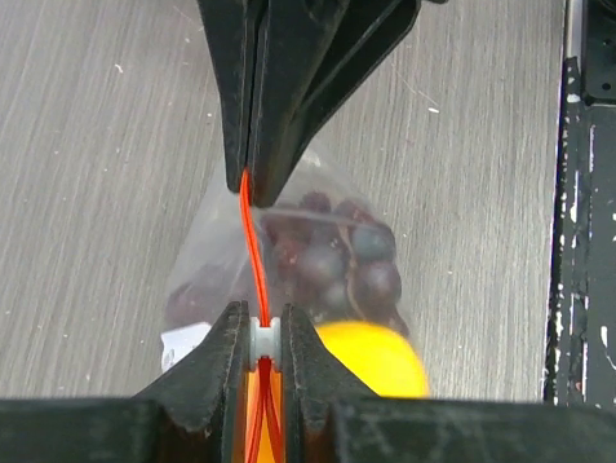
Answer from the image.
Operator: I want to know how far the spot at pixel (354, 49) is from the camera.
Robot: 14.9 centimeters
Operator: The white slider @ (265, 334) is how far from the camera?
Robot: 13.7 centimeters
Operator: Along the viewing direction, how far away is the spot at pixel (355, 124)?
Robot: 43.9 centimeters
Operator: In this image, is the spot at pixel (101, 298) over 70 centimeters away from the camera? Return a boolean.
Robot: false
